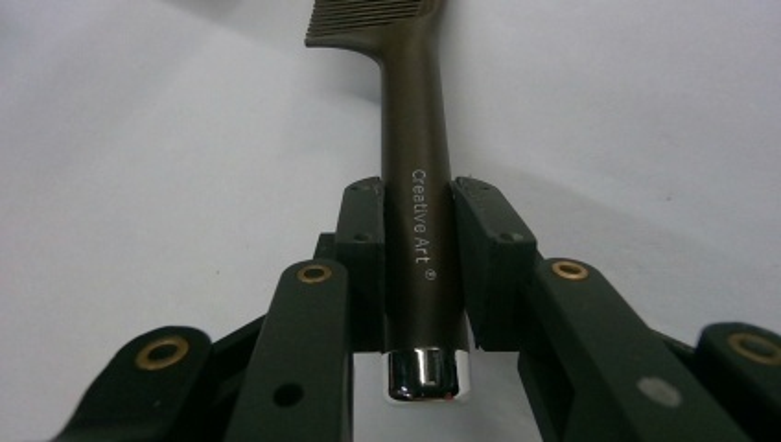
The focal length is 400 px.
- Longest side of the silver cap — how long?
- 1.7cm
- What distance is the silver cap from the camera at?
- 7.7cm
